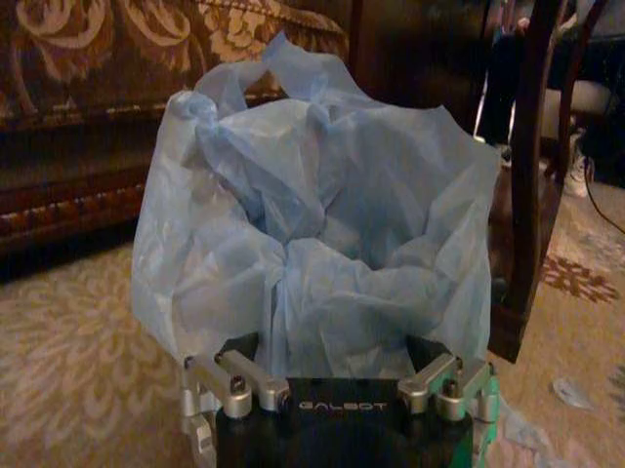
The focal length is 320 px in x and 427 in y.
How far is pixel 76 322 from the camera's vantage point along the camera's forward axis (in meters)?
0.579

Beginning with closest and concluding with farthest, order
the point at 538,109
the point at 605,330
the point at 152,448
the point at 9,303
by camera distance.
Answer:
the point at 152,448, the point at 538,109, the point at 9,303, the point at 605,330

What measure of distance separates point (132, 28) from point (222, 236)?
1.824 ft

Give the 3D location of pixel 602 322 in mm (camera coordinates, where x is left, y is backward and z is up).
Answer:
(-651, -722, -144)

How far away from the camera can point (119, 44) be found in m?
0.583

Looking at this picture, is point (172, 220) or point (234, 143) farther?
point (234, 143)

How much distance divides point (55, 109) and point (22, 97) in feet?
0.133

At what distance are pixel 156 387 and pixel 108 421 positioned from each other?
0.068 meters

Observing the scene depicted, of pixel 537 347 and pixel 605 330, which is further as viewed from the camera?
pixel 605 330

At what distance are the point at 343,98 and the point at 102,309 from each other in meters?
0.568

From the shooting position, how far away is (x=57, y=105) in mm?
527

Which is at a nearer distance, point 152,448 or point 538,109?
point 152,448

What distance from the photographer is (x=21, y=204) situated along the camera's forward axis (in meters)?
0.584

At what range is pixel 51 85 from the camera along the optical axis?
51.5 centimetres

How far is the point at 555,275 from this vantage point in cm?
88.1

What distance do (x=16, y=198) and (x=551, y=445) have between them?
93.7 centimetres

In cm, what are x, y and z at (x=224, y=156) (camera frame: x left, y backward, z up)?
(7.6, -26.2, 5.1)

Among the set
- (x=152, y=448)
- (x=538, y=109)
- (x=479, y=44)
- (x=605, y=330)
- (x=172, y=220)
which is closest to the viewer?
(x=172, y=220)

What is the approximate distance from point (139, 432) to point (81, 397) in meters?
0.110

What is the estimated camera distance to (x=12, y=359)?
1.657ft

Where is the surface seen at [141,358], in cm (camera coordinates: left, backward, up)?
(29.5, -53.1, -15.1)

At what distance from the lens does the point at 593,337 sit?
0.675 meters

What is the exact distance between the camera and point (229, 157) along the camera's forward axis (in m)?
0.265
